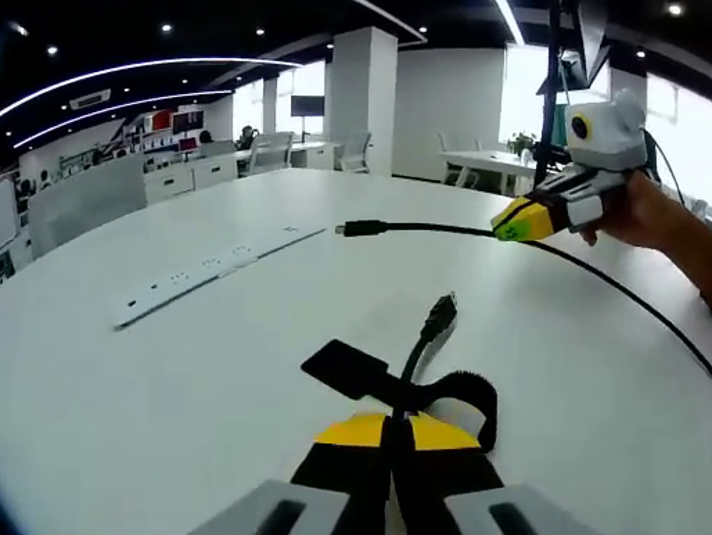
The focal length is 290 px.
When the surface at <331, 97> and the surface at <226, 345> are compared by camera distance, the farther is the surface at <331, 97>.
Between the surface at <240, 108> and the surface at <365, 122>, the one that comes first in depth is the surface at <365, 122>.
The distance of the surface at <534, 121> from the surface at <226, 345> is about 4.81 m.
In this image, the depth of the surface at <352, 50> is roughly 3.51 m.
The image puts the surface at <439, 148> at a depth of 4.56 m.
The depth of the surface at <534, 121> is 3.41 m.
